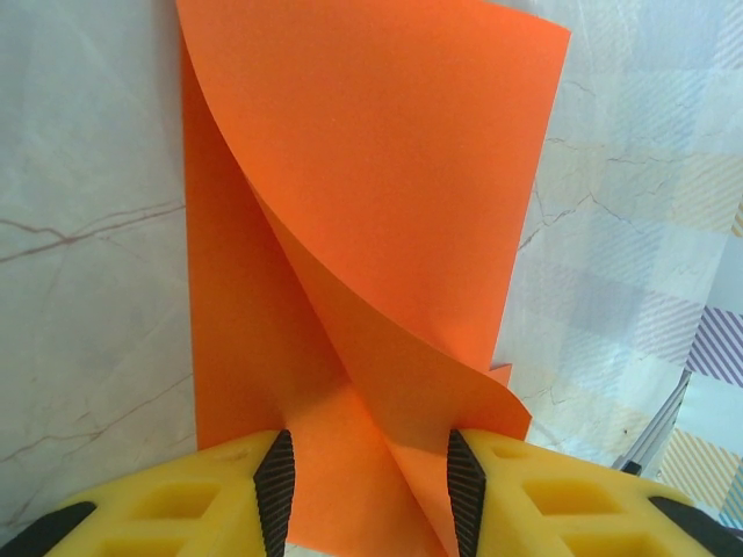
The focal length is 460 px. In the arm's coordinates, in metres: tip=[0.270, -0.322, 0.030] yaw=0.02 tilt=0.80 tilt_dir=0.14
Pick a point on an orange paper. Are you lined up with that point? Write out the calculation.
Orange paper: pixel (365, 134)
Going straight down, the gripper lands at: (328, 425)
Error right in the picture ≈ 0.011 m
Error up in the picture ≈ 0.061 m
Picture right, in the arm's axes = (cos(yaw), sin(yaw)) = (cos(0.02), sin(0.02)) = (1.000, 0.020)
Picture up, in the arm's axes = (-sin(yaw), cos(yaw)) = (-0.020, 1.000)
Move = error right × picture right + error up × picture up = 0.011 × (1.000, 0.020) + 0.061 × (-0.020, 1.000) = (0.010, 0.061) m
Target = tip + move = (0.270, -0.322) + (0.010, 0.061) = (0.280, -0.261) m
Length of the move = √(0.010² + 0.061²) = 0.062 m
Lined up (within 0.02 m)? 0.062 ≥ 0.02, so no
